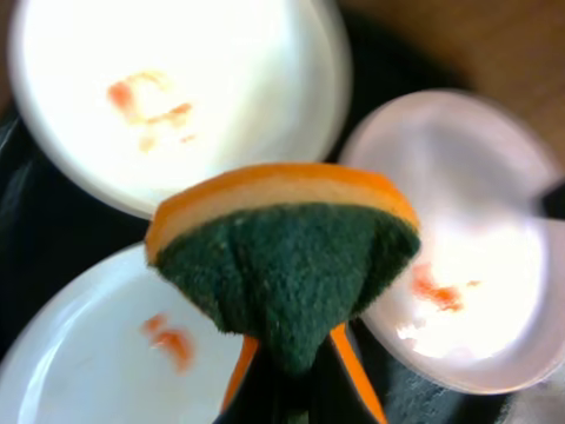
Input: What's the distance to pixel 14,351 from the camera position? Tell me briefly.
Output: Seen from the camera, pixel 14,351 lies at a depth of 21.0 centimetres.
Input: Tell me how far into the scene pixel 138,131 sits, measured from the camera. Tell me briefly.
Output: Seen from the camera, pixel 138,131 lies at a depth of 23.7 centimetres.
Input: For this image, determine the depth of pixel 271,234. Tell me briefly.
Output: The z-distance from the camera to pixel 271,234 is 6.9 centimetres.
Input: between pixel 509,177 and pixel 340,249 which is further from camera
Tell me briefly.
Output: Comparing pixel 509,177 with pixel 340,249, the object at greater depth is pixel 509,177.
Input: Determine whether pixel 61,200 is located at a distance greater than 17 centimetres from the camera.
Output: yep
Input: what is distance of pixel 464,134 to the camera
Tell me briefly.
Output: The camera is separated from pixel 464,134 by 27.7 centimetres.
